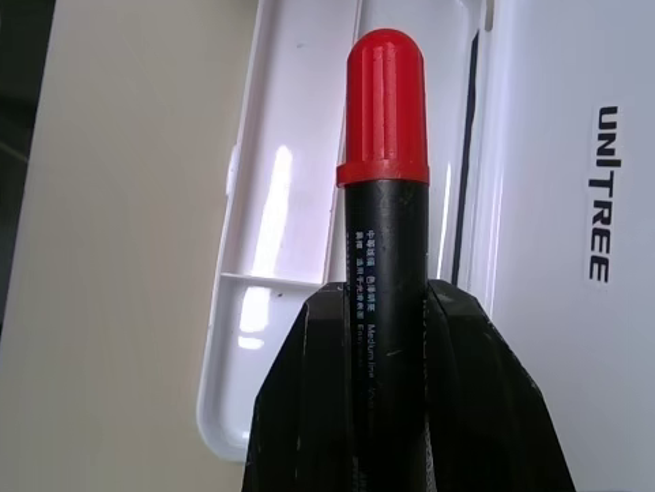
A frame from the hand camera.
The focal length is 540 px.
Input: depth of the spot at (636,89)
Answer in inches.
Output: 6.2 inches
Input: depth of the spot at (524,62)
Answer in inches.
Output: 7.9 inches
Input: depth of the spot at (432,145)
Answer in inches.
Output: 8.3 inches
